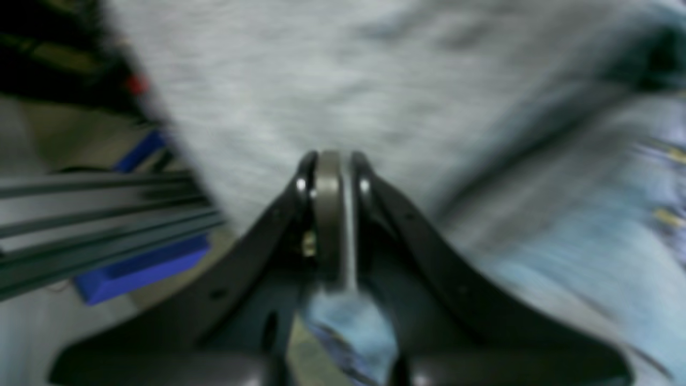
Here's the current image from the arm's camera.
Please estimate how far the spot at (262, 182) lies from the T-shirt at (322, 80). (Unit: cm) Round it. 6 cm
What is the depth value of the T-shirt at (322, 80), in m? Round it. 0.15 m
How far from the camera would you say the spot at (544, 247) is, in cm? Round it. 14 cm
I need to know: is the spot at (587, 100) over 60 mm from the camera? Yes
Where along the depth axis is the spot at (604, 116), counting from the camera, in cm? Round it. 13 cm
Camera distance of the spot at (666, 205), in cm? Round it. 13 cm
